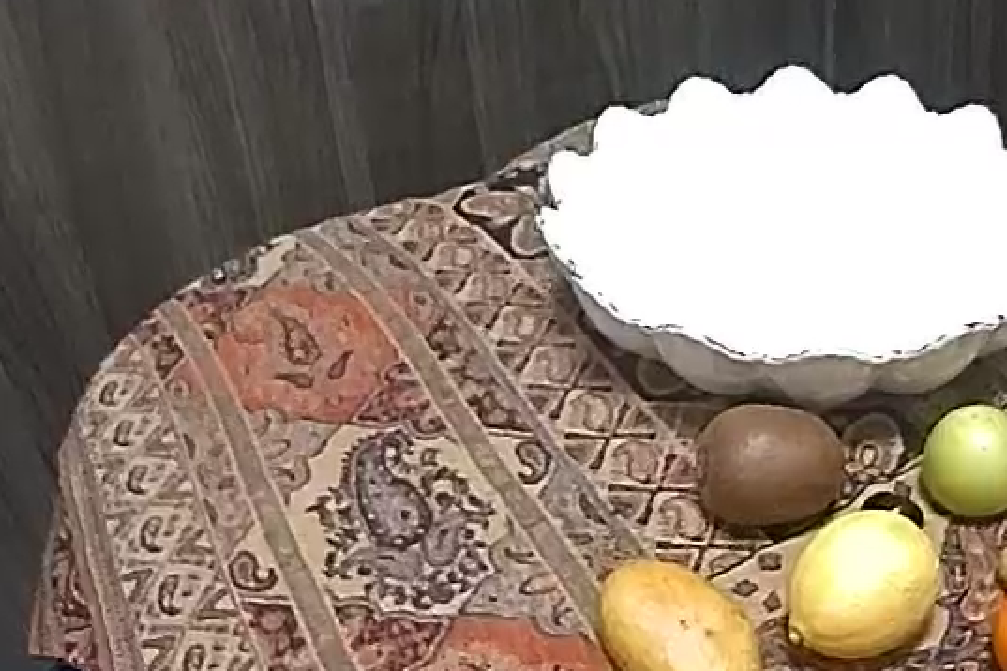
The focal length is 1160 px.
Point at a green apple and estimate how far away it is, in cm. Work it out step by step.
Position in the image: (976, 462)
Opposite edges: (975, 403), (975, 523)
Size in pixels = 523 - 403 = 120 px
Real size ≈ 5.2 cm
Distance = focal length · real size / size in pixels = 1160 · 5.2 / 120 = 50.3 cm
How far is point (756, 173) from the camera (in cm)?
69.8
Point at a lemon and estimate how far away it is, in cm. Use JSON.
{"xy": [863, 583], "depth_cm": 40.7}
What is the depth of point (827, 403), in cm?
52.2
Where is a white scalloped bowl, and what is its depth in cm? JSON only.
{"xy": [812, 237], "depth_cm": 66.7}
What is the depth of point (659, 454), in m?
0.538
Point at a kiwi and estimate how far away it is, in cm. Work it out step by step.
Position in the image: (769, 462)
Opposite edges: (698, 470), (846, 470)
Size in pixels = 846 - 698 = 148 px
Real size ≈ 6.4 cm
Distance = focal length · real size / size in pixels = 1160 · 6.4 / 148 = 50.2 cm
